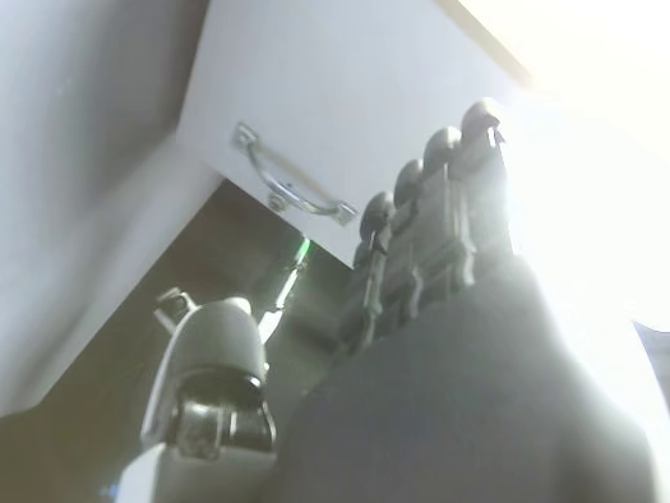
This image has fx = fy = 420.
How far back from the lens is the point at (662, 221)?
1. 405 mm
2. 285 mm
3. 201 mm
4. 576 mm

2

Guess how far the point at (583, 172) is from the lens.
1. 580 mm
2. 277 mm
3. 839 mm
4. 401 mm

2

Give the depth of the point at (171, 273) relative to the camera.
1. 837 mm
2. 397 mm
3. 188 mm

1

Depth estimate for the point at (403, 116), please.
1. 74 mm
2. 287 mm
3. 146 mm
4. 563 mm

2

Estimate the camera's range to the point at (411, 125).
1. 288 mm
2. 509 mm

1

